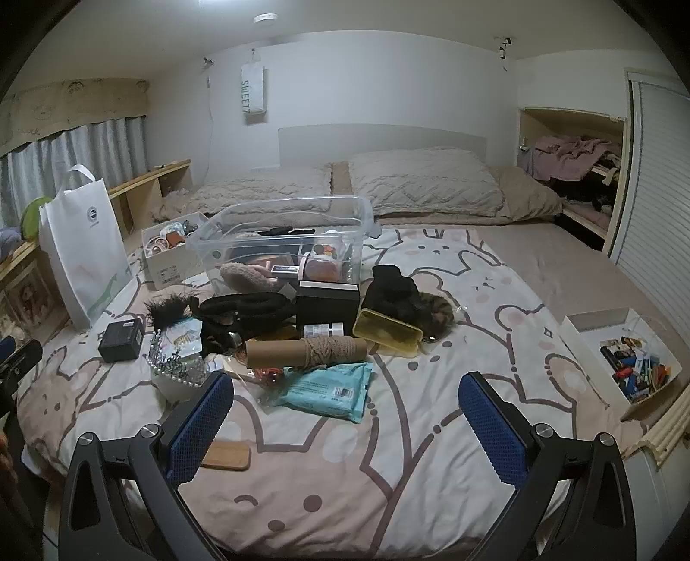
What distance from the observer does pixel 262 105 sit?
1019 millimetres

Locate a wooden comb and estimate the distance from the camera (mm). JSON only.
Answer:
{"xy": [227, 455], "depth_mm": 296}

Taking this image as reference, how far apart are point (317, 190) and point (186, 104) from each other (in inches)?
40.50

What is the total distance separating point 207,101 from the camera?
102.9 centimetres

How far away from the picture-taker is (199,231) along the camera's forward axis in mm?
513

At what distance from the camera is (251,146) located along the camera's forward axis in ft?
4.017

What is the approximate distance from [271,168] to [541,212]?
1403 millimetres

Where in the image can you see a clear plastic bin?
(362, 215)

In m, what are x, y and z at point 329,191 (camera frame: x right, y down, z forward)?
(-0.079, -0.458, 1.090)

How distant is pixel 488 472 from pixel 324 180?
121.0 cm

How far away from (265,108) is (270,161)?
0.313 metres

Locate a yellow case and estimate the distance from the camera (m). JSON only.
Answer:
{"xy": [388, 337], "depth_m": 0.460}

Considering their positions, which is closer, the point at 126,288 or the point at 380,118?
the point at 126,288

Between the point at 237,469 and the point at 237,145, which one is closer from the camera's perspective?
the point at 237,469

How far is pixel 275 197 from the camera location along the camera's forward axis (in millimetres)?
1030

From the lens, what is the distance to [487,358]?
435mm

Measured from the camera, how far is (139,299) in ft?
2.034

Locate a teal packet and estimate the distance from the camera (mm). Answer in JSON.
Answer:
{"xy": [332, 386], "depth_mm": 383}

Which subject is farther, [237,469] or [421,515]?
[237,469]

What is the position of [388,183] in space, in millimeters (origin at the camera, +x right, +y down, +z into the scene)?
(170, -468, 1018)

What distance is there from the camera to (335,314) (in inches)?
19.02

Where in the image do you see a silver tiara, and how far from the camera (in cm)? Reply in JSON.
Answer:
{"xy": [177, 367], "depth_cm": 35.1}

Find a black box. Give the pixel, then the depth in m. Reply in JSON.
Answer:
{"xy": [120, 340], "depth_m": 0.420}
